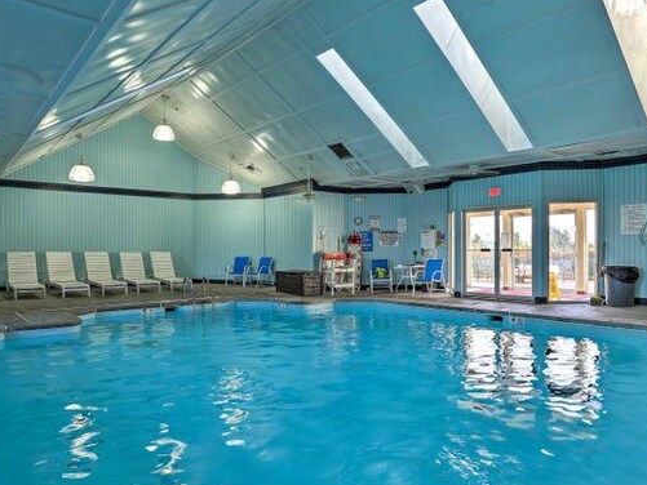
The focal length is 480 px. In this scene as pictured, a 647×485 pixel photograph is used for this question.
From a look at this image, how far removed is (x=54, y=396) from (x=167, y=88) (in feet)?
23.0

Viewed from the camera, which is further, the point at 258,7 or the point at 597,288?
the point at 597,288

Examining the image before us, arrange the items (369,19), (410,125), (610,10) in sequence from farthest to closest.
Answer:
1. (410,125)
2. (369,19)
3. (610,10)

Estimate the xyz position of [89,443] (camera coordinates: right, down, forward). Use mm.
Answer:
(-1489, 1284, 3103)

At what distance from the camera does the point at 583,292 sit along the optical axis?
1035cm

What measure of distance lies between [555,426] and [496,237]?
20.5 feet

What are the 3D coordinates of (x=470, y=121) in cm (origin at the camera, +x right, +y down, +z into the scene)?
(223, -183, 719)

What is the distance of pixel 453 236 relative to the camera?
399 inches

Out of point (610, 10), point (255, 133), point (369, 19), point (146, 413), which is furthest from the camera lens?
point (255, 133)

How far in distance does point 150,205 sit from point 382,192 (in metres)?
5.94

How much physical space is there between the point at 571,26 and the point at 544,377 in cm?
384

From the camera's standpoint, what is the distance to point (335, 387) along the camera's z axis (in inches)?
170

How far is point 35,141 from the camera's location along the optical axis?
6799mm

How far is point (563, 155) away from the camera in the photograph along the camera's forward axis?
25.5ft

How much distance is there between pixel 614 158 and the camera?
810 centimetres

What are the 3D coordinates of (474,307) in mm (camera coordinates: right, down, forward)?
(2514, 1084, 7810)

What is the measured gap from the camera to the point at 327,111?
836cm

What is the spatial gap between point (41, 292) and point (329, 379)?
8488mm

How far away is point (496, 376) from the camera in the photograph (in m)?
4.48

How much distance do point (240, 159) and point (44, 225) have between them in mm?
4655

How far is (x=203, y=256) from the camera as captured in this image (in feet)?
43.3

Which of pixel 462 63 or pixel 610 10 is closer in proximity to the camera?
pixel 610 10

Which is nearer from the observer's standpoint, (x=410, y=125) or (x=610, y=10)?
(x=610, y=10)
